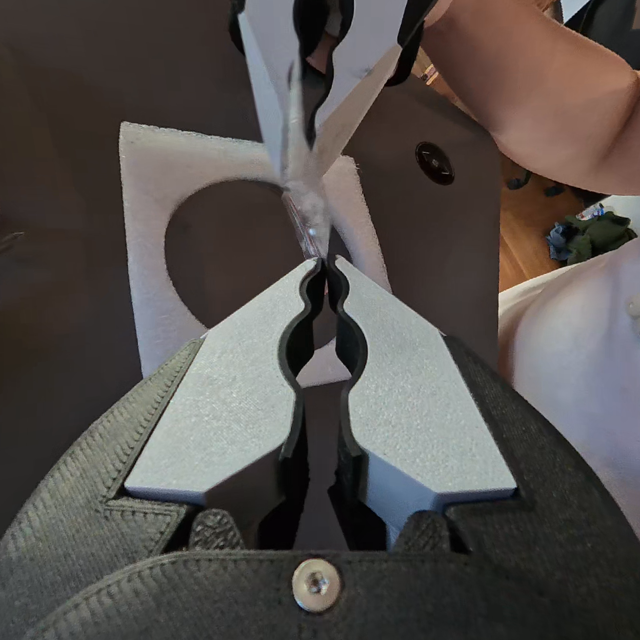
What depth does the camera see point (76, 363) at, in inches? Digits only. 5.7
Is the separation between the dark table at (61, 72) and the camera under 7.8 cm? no
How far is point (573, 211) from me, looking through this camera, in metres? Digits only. 2.642
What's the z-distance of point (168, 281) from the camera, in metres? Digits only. 0.157
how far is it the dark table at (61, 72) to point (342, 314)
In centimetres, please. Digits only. 17.1
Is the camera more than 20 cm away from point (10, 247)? no
